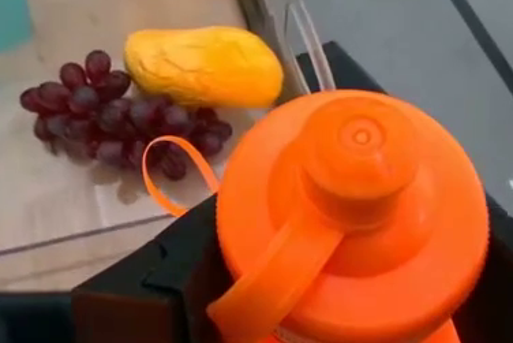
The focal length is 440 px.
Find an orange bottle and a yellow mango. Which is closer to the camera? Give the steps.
Orange bottle: pixel (351, 237), depth: about 6.9 cm
Yellow mango: pixel (203, 66), depth: about 28.9 cm
Compare the depths: 6.9 < 28.9
Answer: orange bottle
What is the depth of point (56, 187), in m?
0.299
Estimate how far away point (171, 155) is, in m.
0.283
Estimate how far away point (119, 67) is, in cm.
35.2
